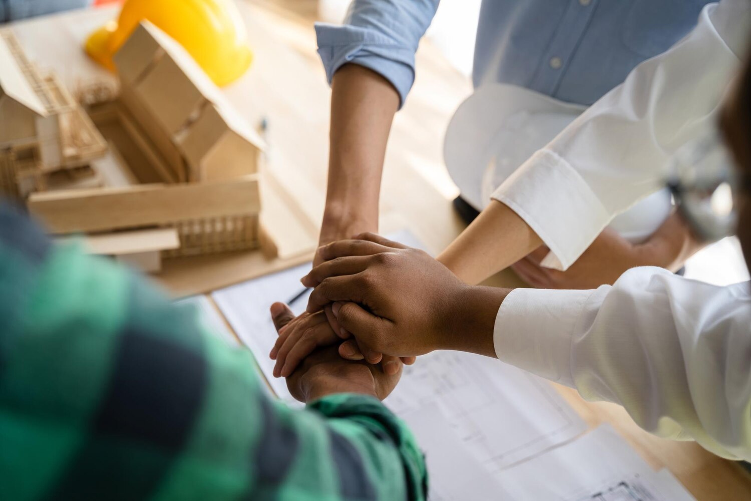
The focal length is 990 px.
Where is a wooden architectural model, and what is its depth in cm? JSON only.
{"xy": [160, 164], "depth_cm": 152.5}
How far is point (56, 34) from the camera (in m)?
1.889
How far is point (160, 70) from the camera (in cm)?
148.3
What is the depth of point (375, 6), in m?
1.384
